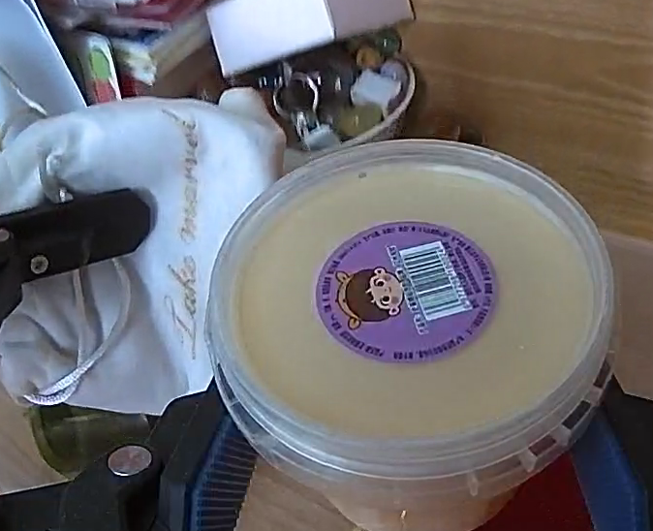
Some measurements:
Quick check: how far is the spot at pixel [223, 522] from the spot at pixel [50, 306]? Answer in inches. ~3.8 inches
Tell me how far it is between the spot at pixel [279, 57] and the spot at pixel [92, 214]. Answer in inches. ~5.5 inches
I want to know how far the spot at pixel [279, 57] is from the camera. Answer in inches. ~10.2 inches
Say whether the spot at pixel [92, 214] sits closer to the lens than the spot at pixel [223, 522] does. no
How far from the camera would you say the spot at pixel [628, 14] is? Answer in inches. ~8.9 inches
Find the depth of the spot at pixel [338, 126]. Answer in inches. ~10.3 inches
